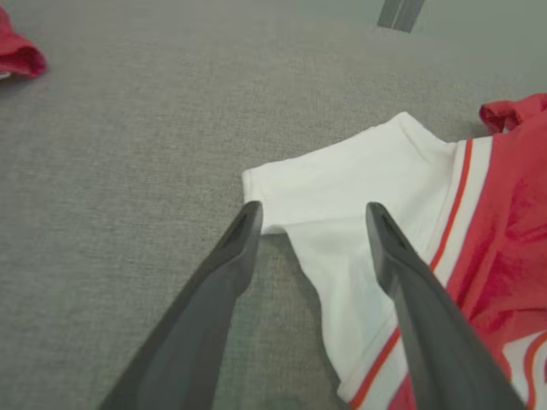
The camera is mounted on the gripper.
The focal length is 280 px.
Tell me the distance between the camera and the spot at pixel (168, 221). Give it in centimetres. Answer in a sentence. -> I'd estimate 14.3cm.
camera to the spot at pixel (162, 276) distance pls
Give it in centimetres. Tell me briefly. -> Somewhere near 13.0cm.
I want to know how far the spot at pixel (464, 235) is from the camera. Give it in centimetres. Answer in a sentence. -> The depth is 12.4cm.
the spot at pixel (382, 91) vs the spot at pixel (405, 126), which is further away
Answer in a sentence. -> That would be the spot at pixel (382, 91).
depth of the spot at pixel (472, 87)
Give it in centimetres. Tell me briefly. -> Estimated at 23.3cm.
